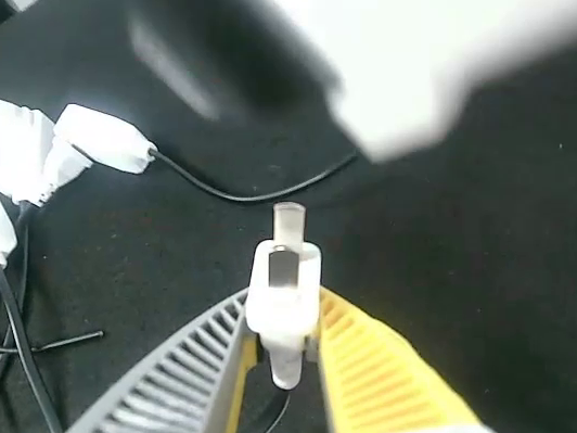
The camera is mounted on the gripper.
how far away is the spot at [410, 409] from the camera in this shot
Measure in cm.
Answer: 8.4 centimetres
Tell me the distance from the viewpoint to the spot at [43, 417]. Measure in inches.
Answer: 8.9 inches
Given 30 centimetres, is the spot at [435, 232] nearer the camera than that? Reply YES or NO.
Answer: YES
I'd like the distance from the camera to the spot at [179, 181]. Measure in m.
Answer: 0.278 metres
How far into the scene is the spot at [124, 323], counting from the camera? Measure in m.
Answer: 0.241 metres
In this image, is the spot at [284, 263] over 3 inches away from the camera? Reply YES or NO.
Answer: YES
